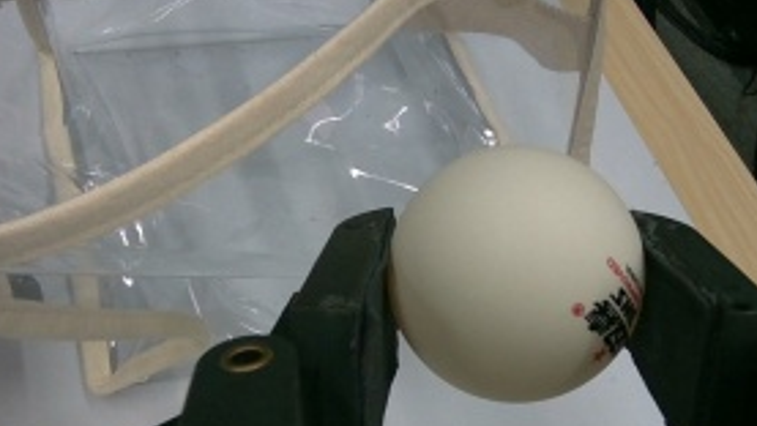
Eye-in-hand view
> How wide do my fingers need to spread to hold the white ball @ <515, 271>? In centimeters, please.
Around 3.6 cm across.
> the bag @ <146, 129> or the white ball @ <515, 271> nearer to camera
The white ball, it seems.
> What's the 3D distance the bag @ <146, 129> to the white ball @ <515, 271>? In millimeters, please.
The distance is about 317 mm.
